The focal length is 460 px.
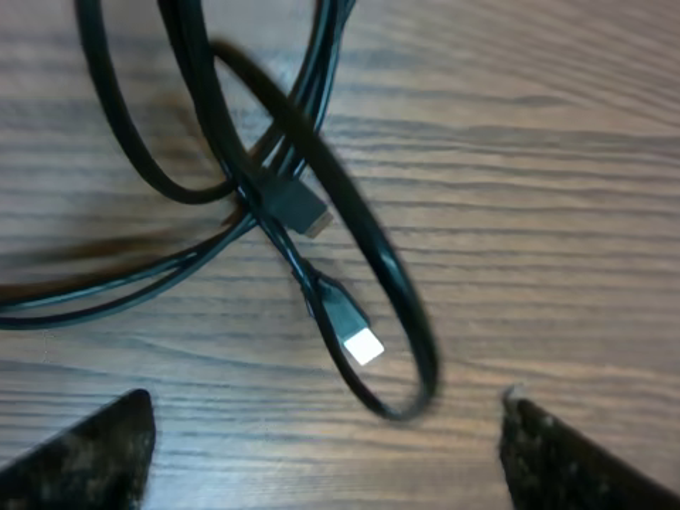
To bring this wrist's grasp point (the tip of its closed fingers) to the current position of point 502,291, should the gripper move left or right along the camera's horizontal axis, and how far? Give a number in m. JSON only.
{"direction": "right", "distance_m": 0.076}

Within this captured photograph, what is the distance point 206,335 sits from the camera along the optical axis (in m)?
0.174

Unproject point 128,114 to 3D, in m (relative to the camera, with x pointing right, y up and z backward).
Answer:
(-0.070, 0.046, -0.150)

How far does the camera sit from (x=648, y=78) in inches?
8.25

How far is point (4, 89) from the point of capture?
0.459 ft

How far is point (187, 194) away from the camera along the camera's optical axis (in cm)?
16.0

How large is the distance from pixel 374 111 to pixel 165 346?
119 mm

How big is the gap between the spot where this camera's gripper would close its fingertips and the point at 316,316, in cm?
8.9

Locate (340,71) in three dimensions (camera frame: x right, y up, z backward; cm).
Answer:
(0.0, 6.7, -16.9)

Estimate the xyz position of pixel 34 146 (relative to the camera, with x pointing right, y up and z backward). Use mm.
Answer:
(-98, 35, -145)

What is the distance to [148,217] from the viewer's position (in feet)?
0.524

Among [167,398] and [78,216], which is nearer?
[78,216]

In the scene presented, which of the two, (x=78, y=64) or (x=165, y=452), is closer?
(x=78, y=64)

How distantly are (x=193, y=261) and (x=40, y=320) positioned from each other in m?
0.054

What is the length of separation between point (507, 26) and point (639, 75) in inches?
2.86

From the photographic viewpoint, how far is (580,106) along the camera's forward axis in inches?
7.95

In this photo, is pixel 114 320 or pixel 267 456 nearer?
pixel 114 320

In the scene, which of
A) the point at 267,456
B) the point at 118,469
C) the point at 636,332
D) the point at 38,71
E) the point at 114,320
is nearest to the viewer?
the point at 118,469

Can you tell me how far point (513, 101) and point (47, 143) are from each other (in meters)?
0.175

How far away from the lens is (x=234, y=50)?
0.515ft

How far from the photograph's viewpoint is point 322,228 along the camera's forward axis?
7.02 inches

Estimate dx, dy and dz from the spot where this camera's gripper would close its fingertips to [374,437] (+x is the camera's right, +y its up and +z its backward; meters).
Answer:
(0.018, -0.048, -0.110)

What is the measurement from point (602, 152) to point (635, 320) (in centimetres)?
9.2

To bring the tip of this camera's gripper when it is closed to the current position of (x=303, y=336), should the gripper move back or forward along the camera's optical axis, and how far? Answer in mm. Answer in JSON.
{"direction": "forward", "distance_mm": 90}

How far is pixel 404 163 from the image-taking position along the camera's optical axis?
0.183 meters

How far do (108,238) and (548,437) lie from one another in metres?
0.145

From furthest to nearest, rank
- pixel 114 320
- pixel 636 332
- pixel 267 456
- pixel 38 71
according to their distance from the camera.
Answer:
pixel 636 332
pixel 267 456
pixel 114 320
pixel 38 71
